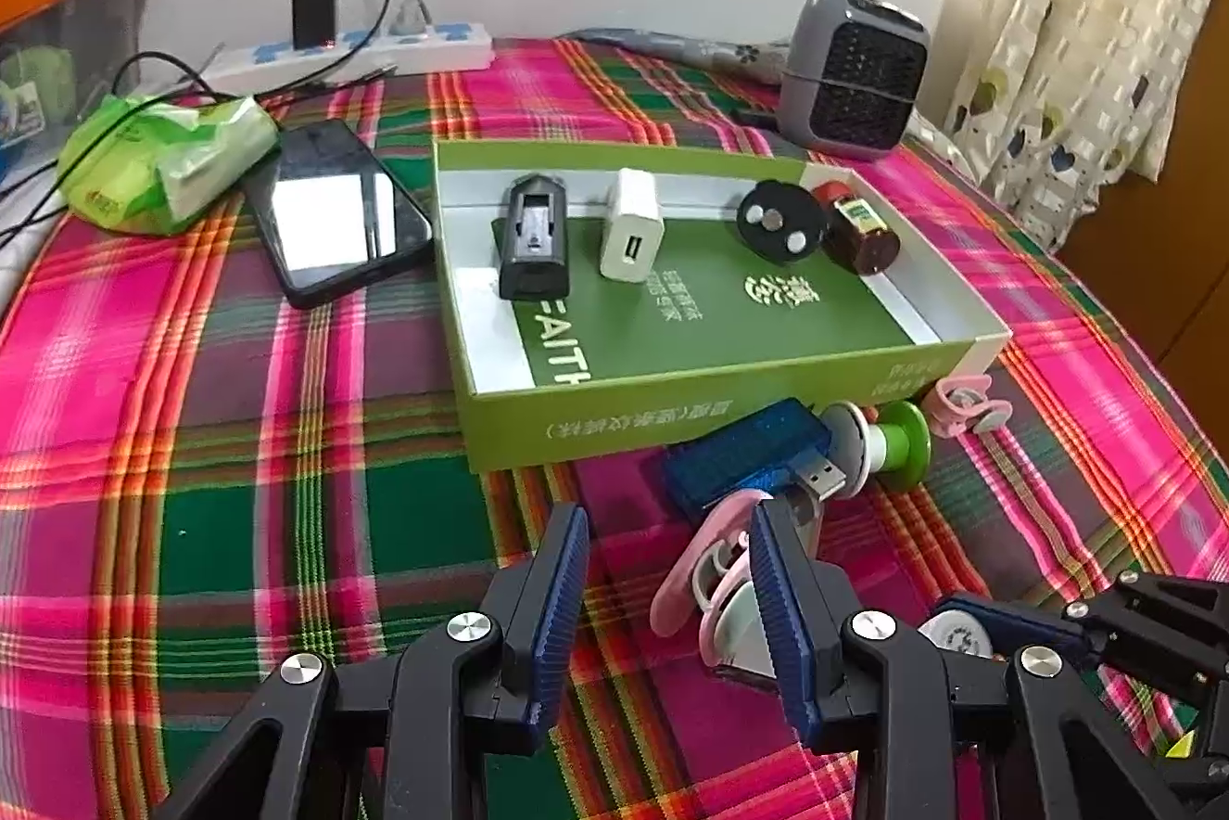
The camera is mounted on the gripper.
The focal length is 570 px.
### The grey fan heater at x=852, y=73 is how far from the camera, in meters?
roughly 0.37 m

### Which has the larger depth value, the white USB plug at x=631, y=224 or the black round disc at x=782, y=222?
the black round disc

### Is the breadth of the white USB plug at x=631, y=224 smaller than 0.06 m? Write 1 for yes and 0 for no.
1

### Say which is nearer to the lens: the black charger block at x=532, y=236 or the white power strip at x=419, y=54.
the black charger block

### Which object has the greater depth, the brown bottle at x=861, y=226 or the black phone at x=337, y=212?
the brown bottle

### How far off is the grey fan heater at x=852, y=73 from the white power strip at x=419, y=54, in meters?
roughly 0.34 m

